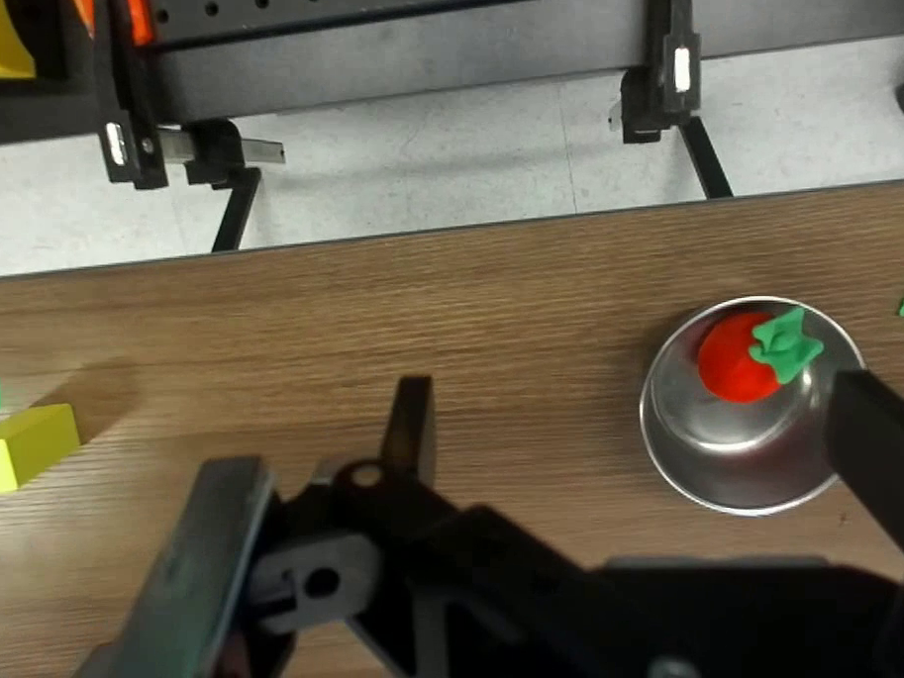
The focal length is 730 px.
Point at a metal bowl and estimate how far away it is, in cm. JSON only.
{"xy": [735, 451], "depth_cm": 43.8}
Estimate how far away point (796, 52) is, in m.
1.07
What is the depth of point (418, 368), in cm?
43.7
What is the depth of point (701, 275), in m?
0.42
